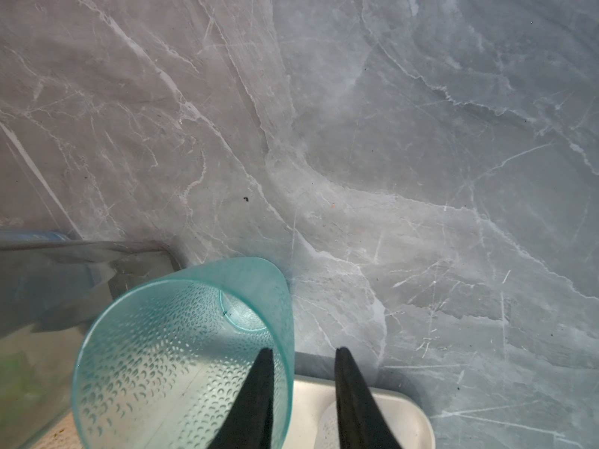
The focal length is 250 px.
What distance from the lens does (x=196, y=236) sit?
20.8cm

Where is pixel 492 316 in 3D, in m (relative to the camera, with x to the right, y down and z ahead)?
(0.155, 0.069, 0.199)

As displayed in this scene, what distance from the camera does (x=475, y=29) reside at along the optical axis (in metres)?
0.19

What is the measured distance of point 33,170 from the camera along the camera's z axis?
21.2 centimetres

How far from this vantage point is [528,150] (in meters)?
0.19

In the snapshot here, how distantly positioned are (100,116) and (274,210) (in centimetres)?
15.9

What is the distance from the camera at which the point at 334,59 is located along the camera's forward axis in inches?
7.79

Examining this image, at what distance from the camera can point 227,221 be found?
20.7 cm

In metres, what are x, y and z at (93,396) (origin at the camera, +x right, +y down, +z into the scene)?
(-0.077, 0.060, 0.099)

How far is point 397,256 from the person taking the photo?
201 mm

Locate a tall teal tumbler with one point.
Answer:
(175, 350)

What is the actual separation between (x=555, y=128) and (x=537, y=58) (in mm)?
54

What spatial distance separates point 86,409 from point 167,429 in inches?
1.37

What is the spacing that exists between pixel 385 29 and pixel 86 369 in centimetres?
26.4

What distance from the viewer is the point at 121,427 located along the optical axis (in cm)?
10.4
